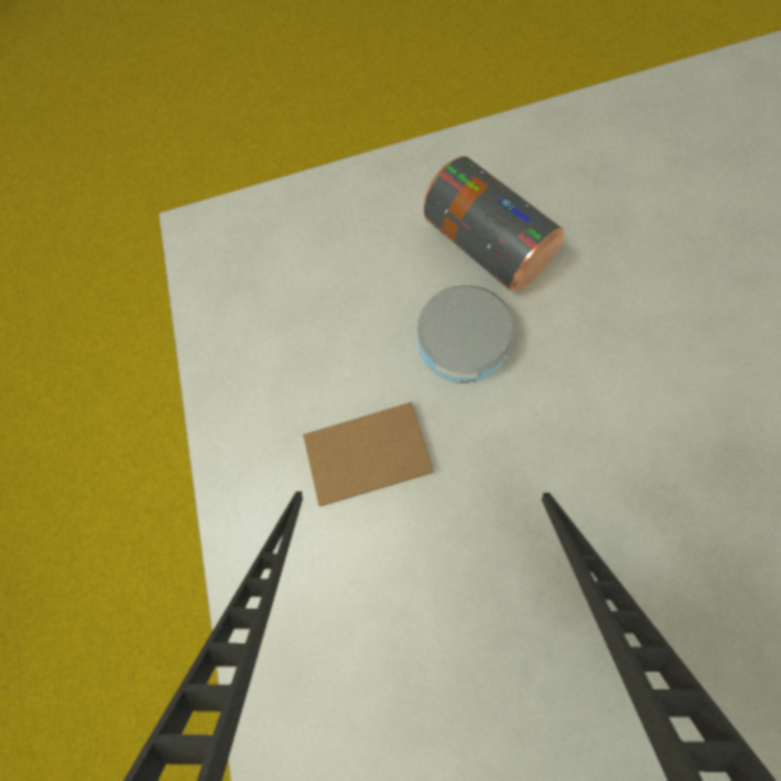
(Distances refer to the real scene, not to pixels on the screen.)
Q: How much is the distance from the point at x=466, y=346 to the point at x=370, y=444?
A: 117 mm
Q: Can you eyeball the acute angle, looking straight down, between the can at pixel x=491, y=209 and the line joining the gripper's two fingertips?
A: 48°
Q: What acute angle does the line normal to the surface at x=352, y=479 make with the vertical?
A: 0°
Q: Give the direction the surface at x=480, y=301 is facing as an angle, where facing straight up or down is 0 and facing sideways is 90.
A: 0°
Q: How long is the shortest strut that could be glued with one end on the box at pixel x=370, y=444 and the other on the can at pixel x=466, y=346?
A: 35 mm
